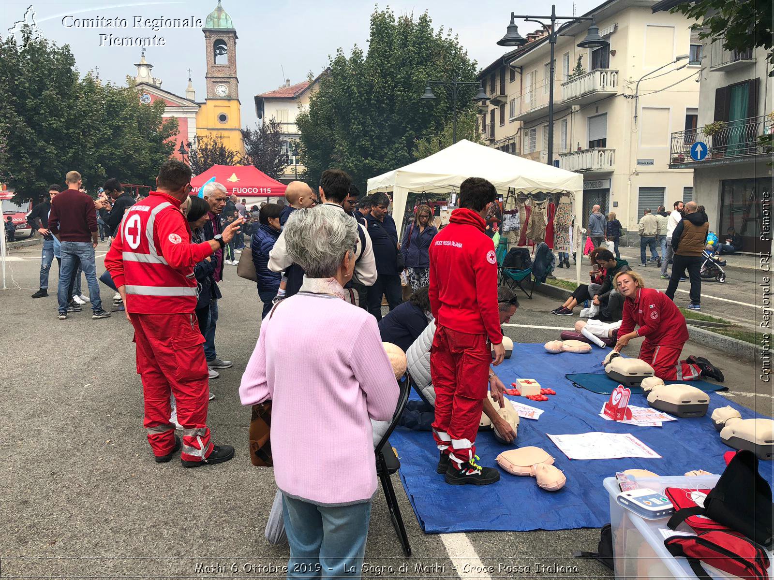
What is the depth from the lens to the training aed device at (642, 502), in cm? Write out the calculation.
Edges: (622, 491), (669, 515)
Real span parallel to the image plane: about 22.7 cm
Apparent span = sqrt((669 - 622)^2 + (515 - 491)^2) = 53 px
Focal length: about 550 px
Depth = focal length * real span / apparent span = 550 * 22.7 / 53 = 235.6 cm
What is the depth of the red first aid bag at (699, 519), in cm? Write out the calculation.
Edges: (665, 488), (728, 529)
Real span parallel to the image plane: about 30.2 cm
Apparent span = sqrt((728 - 665)^2 + (529 - 488)^2) = 75 px
Depth = focal length * real span / apparent span = 550 * 30.2 / 75 = 221.5 cm
